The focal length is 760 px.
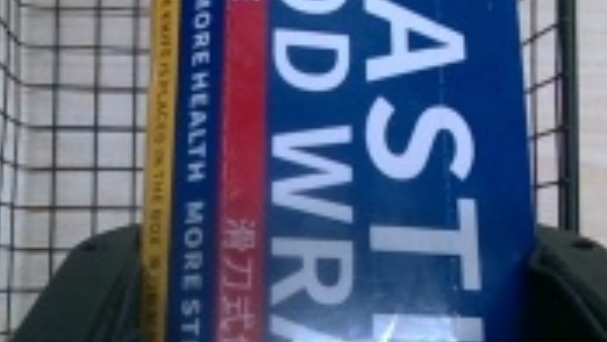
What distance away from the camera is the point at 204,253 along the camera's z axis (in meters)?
0.086

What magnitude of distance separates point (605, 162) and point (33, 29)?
0.200m

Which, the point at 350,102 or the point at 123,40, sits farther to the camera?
the point at 123,40

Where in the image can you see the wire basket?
[26, 78]

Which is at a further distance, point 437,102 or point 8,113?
point 8,113

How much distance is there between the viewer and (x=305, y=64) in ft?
0.314

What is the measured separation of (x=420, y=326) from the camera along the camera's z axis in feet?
0.288

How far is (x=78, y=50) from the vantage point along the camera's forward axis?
0.250 metres

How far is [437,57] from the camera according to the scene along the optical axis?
0.329 feet

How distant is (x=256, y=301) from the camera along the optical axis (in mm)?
85

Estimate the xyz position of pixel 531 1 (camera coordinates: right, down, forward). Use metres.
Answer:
(0.079, -0.058, 0.275)

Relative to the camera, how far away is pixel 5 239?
0.782 ft

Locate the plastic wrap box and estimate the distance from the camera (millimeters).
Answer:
(357, 165), 93 millimeters

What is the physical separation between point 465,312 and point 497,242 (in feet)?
0.033

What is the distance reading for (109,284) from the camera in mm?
83

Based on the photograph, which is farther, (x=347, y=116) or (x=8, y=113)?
(x=8, y=113)

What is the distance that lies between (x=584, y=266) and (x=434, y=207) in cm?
1.8

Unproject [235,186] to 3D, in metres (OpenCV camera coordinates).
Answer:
(-0.008, 0.002, 0.089)

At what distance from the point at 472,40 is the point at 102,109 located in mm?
171
